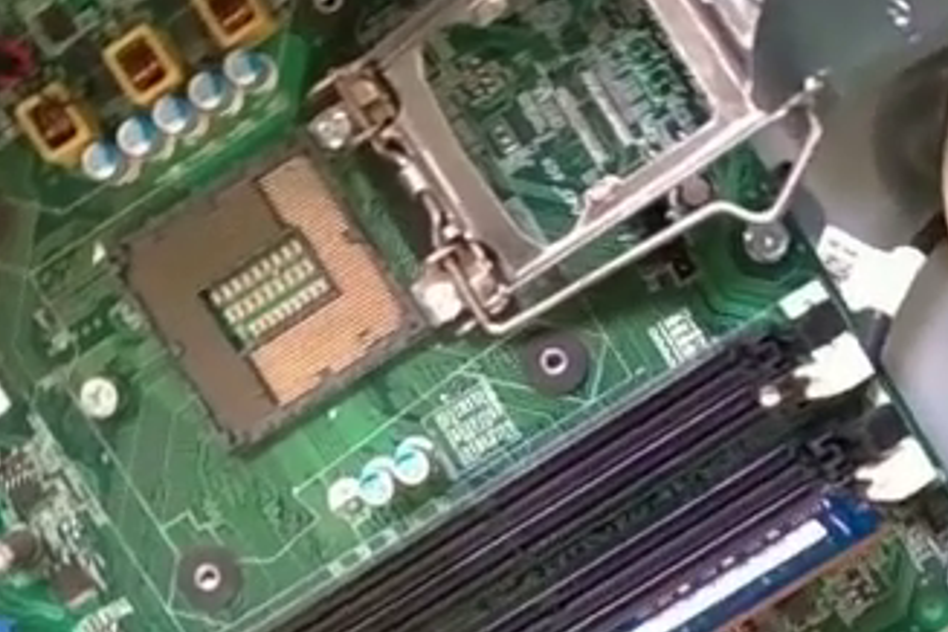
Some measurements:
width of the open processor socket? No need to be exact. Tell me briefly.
The real-world width of the open processor socket is close to 40 millimetres.
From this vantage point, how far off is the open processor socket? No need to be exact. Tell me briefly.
The estimated depth of the open processor socket from the camera is 203 millimetres.
